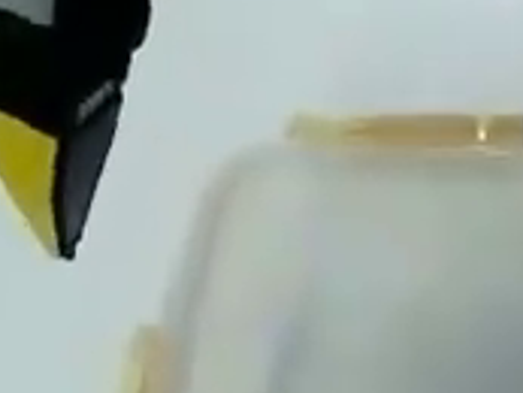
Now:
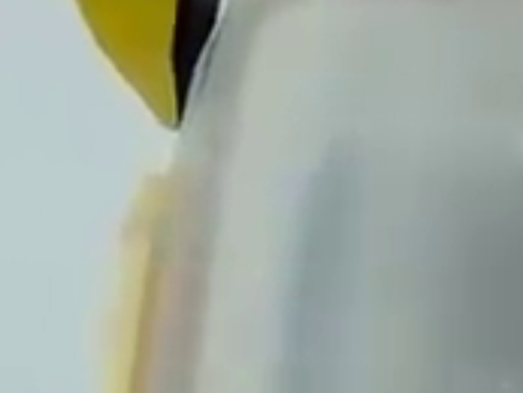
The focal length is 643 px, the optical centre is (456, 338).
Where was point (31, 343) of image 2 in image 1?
out of view
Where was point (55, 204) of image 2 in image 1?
out of view
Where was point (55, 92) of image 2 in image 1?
out of view
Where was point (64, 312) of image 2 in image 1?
out of view
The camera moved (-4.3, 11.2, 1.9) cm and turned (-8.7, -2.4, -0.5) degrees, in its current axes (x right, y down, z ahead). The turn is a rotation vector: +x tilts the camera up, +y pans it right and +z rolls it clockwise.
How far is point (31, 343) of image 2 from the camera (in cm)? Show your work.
Same point in image 1: out of view, so can't triangulate
Depth by eye ≈ 18.8 cm
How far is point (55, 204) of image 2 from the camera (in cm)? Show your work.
Same point in image 1: out of view, so can't triangulate
Depth by eye ≈ 19.8 cm
